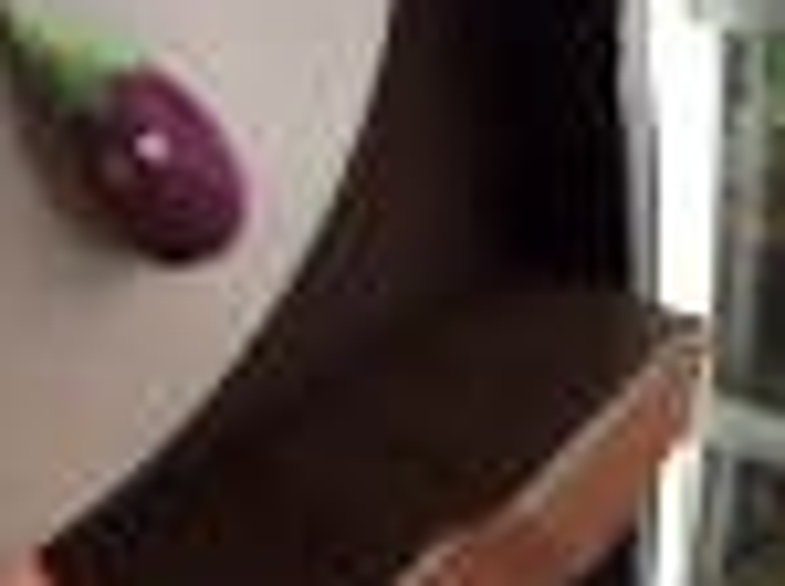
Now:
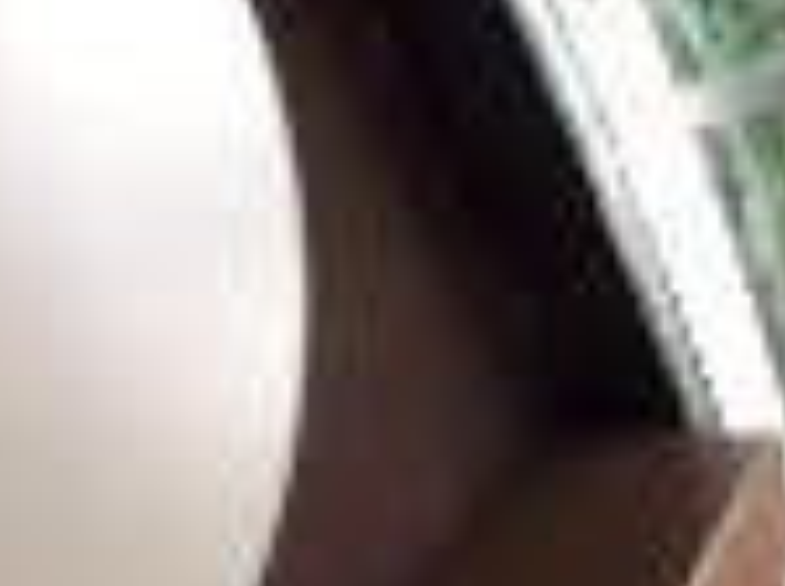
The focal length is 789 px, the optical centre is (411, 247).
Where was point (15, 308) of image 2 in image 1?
[144, 27]
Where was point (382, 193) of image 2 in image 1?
out of view
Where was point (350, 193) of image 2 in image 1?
out of view
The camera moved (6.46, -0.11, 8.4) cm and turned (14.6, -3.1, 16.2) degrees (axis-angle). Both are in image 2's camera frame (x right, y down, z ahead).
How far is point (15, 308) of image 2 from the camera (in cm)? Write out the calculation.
In image 1: (144, 27)
Lens distortion: too large to triangulate
Estimated depth: about 41.6 cm
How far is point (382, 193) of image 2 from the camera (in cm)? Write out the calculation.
In image 1: out of view, so can't triangulate
Estimated depth: about 126.5 cm
